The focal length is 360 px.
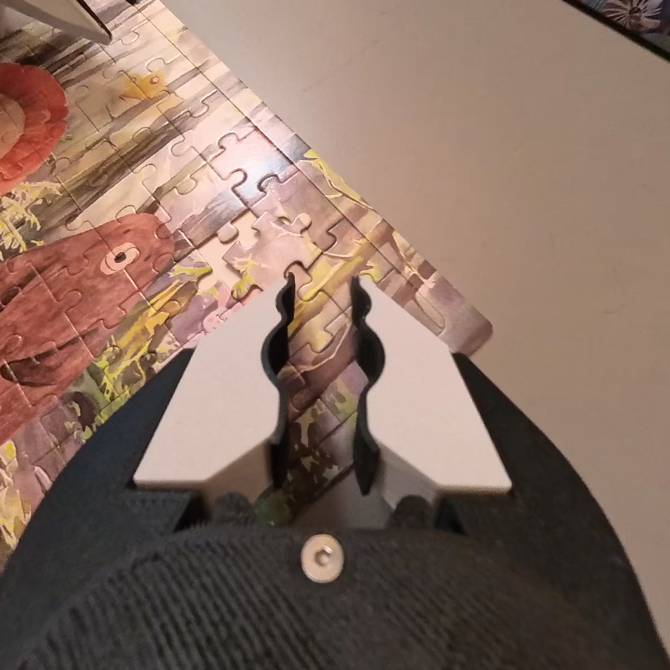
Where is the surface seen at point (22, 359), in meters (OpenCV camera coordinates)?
(-0.137, 0.009, 0.153)

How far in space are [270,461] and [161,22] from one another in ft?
0.83

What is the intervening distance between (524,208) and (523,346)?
0.217 feet

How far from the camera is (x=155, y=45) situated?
0.615 feet

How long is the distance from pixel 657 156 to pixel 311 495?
22.2 cm

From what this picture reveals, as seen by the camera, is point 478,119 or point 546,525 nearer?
point 546,525

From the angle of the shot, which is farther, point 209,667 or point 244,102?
point 244,102

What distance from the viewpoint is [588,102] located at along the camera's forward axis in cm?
17.7

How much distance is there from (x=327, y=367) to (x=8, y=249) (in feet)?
0.53

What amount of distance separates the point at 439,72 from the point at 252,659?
23.4 centimetres

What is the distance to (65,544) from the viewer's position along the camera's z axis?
56 mm

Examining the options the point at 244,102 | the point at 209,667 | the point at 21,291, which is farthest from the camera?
the point at 244,102

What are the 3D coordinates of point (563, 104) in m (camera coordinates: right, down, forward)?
(0.116, -0.119, 0.177)

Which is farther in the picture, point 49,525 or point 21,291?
point 21,291

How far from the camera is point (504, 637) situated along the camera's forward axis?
0.152 ft

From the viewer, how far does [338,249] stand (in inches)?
6.40

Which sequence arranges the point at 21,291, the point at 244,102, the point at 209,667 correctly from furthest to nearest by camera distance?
the point at 244,102 > the point at 21,291 > the point at 209,667

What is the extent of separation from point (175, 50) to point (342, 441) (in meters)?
0.23

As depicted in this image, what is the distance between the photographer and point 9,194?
169mm

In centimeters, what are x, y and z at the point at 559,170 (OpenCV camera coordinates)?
(10.8, -8.0, 17.0)

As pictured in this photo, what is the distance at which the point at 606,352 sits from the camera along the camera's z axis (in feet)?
0.50

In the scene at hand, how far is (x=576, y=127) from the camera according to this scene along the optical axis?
0.572ft

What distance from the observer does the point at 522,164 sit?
0.17 meters
